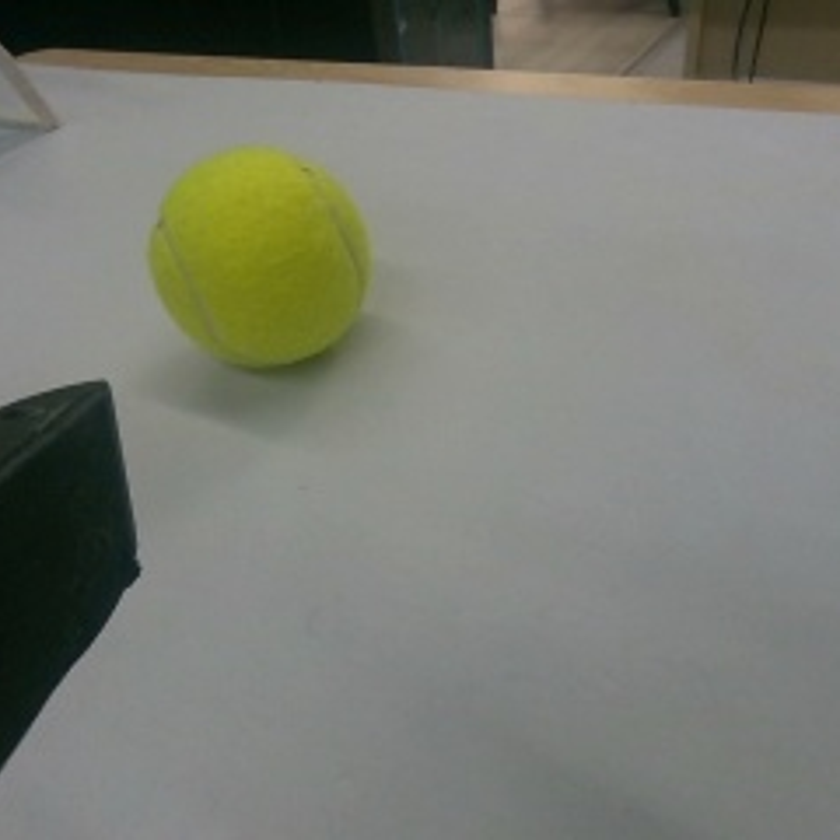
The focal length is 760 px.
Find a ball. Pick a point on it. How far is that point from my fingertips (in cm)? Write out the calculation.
Where the fingertips would meet: at (510, 463), depth ≈ 11.2 cm
Ball: at (260, 257), depth ≈ 20.8 cm
Ahead = object depth - fingertip depth = 20.8 - 11.2 = 9.6 cm
Right of the fingertips ≈ -6.1 cm
Down from the fingertips ≈ -5.1 cm
Distance = √(ahead² + right² + down²) = √(9.6² + (-6.1)² + (-5.1)²) = 12.5 cm
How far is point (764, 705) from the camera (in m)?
0.147
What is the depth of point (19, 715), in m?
0.068
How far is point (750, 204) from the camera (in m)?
0.302
